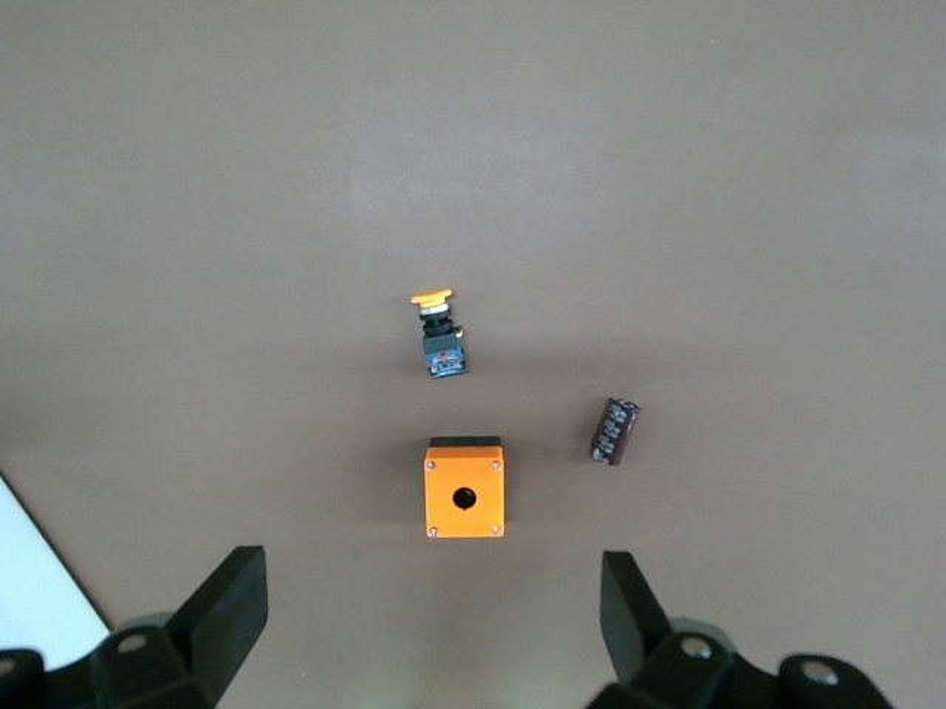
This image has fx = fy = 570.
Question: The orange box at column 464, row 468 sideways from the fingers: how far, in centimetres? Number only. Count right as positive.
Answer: 0.3

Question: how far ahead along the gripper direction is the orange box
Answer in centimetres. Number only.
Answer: 34.8

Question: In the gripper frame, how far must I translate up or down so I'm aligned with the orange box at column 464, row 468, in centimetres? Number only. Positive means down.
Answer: 8.3

